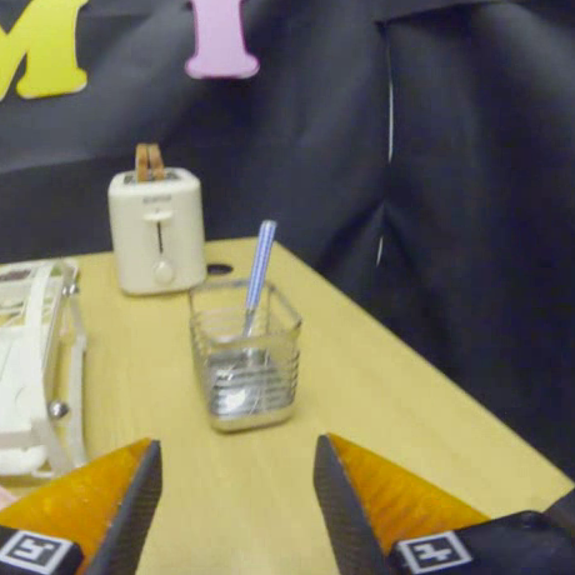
Find a cream toaster and give the pixel. Return JSON.
=> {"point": [158, 229]}
